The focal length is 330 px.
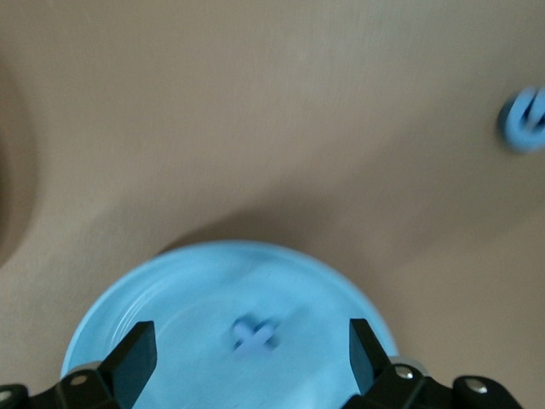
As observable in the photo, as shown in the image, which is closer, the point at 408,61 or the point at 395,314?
the point at 408,61

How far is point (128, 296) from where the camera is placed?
18.9 centimetres

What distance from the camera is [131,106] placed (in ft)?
0.618

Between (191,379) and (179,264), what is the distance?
81mm

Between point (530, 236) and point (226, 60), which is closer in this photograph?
point (226, 60)

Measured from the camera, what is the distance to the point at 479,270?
21.1 centimetres

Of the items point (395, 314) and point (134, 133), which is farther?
point (395, 314)

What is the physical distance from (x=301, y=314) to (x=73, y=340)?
0.131 metres

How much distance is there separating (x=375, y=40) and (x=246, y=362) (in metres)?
0.209

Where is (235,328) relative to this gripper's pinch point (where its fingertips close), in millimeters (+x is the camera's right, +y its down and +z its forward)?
(-13, 15, 37)

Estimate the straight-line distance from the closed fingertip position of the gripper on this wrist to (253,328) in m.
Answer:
0.043

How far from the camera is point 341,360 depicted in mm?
206

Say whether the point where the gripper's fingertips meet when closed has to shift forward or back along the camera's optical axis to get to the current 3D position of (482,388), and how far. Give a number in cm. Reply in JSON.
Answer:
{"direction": "back", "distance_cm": 7.1}

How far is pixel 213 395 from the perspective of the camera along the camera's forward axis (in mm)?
211

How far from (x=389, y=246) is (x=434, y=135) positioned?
7.3 cm

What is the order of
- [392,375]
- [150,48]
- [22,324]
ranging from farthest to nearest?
[22,324]
[150,48]
[392,375]

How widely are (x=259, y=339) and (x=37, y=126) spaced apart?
181 millimetres

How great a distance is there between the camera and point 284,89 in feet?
0.621

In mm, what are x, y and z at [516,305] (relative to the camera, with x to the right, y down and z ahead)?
(160, 66, 215)

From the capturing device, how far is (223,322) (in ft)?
0.669

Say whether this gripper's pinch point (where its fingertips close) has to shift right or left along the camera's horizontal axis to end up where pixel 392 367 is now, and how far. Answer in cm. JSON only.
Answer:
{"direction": "right", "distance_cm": 5.0}

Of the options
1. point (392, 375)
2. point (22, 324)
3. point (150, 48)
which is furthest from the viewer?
point (22, 324)

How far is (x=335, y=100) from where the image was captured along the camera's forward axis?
0.191m

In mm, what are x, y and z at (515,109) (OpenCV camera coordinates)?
(140, -56, 189)

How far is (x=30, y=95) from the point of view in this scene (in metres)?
0.186

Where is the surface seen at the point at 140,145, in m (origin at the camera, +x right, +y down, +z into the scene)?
(-0.078, -0.035, 0.192)
